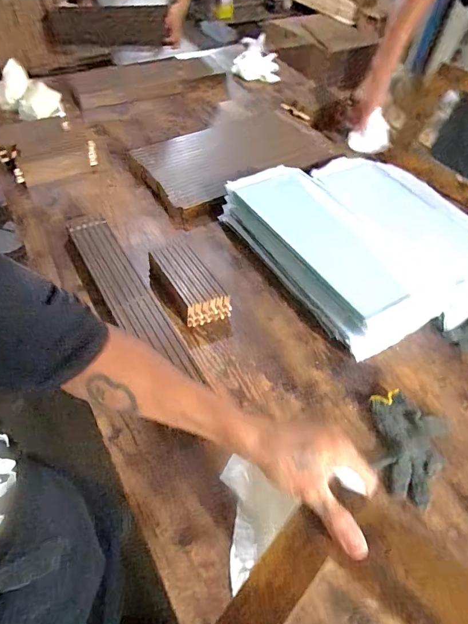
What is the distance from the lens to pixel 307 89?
1.556 metres

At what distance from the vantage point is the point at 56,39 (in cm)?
189.2

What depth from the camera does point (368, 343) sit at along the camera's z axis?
2.668 ft

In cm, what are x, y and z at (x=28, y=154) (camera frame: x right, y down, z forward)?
(-57.3, -43.3, 108.4)

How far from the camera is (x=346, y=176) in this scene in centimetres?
112.4

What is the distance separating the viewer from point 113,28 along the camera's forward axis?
5.735ft

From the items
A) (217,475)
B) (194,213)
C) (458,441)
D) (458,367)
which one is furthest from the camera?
(194,213)

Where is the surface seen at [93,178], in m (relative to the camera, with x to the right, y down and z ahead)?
(-0.405, -0.379, 1.125)

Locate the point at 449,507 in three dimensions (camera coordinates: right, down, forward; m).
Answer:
(0.327, 0.300, 0.619)

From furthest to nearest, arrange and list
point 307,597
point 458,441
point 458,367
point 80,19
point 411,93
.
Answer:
1. point 80,19
2. point 411,93
3. point 458,367
4. point 458,441
5. point 307,597

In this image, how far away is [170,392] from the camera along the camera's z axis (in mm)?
388

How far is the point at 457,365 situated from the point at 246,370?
423 mm

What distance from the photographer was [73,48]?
191.3cm

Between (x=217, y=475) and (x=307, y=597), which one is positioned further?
(x=217, y=475)

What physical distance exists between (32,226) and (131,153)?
38.8cm

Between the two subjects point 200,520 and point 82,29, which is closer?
point 200,520

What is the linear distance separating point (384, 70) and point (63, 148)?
96.8 centimetres

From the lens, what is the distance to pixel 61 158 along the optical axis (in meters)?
1.077

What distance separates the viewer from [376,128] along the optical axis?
1245 mm

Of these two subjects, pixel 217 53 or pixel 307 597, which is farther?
pixel 217 53

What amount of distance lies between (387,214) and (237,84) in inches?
35.20

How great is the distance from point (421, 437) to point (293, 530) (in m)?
0.426

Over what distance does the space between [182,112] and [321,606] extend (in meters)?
1.439
